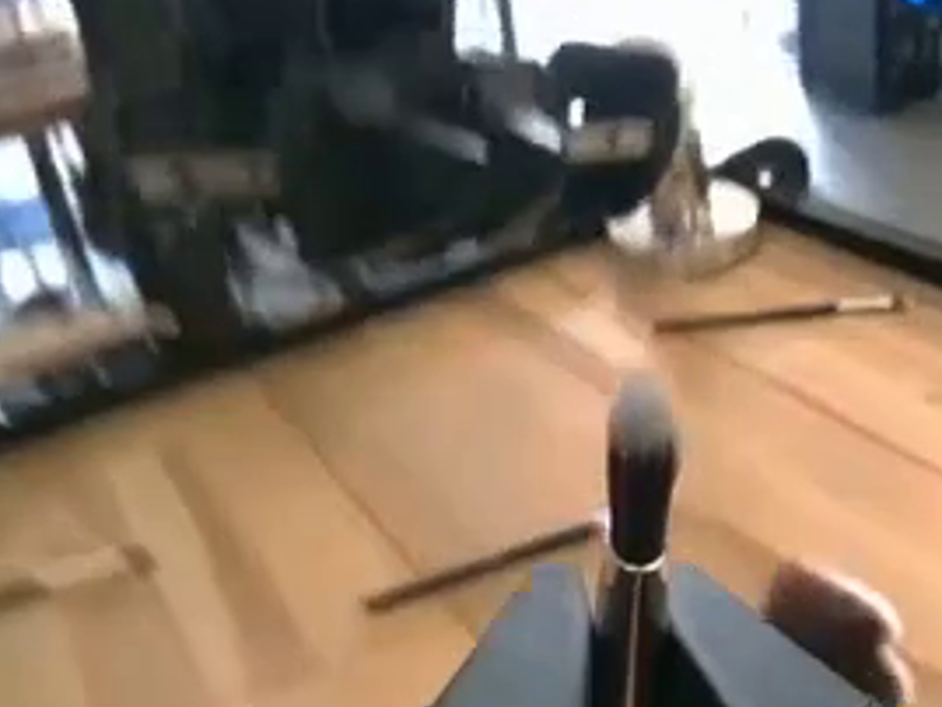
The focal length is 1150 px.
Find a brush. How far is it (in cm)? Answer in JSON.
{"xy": [824, 610], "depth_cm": 40.3}
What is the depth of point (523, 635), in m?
0.088
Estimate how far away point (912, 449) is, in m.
0.518
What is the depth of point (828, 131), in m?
3.420
